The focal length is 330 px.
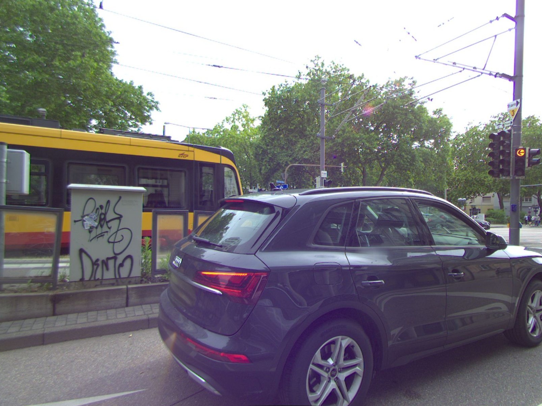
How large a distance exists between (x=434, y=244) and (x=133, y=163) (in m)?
8.95

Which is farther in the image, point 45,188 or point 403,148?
point 403,148

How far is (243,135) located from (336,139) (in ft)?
70.4

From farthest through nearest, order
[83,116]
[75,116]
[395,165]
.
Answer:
1. [395,165]
2. [83,116]
3. [75,116]

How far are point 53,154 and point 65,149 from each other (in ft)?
1.03

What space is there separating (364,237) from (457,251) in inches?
39.1

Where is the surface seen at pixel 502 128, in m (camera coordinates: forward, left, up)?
(9.46, -6.82, 2.10)

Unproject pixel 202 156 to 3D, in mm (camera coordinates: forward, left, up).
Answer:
(10935, 2209, 1454)

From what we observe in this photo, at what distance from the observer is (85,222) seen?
424 centimetres

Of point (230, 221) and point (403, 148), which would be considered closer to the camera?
point (230, 221)

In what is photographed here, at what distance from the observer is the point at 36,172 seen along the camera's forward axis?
29.2 ft

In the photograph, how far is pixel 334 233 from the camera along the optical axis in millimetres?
2464

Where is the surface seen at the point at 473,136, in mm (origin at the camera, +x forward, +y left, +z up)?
(68220, -42684, 13430)

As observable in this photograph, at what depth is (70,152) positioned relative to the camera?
922 centimetres

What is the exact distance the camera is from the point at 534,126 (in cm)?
5727

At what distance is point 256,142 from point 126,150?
117 ft

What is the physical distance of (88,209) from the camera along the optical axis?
4263 millimetres

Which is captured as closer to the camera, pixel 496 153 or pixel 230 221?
pixel 230 221

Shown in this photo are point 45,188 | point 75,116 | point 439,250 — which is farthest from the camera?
point 75,116

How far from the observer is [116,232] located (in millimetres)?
4384

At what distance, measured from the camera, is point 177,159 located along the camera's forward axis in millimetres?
10636

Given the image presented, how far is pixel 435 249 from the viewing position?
2.80 m

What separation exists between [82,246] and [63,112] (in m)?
26.1
